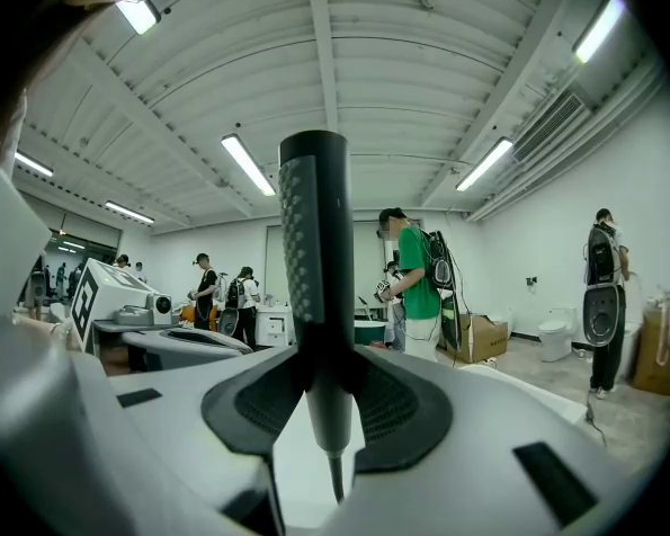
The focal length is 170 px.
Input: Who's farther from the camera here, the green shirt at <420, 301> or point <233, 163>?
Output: Point <233, 163>
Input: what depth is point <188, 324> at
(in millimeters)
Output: Approximately 2820mm
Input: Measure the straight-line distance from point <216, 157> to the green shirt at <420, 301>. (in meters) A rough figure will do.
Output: Approximately 3.02m
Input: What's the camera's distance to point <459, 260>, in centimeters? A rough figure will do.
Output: Approximately 329cm
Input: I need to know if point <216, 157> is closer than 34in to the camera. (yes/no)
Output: No
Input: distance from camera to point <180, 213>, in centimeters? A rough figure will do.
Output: Approximately 326cm
